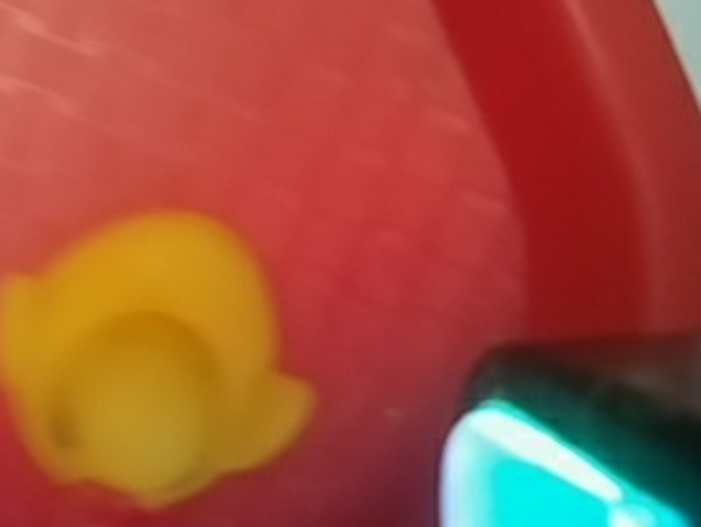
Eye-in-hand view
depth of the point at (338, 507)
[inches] The point at (338, 507) sits about 5 in away.
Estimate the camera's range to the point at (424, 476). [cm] About 12 cm.
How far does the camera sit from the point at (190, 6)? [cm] Depth: 11 cm.
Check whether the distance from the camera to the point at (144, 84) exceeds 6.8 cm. yep
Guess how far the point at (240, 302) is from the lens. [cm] Its depth is about 11 cm.
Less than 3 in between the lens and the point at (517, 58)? nope
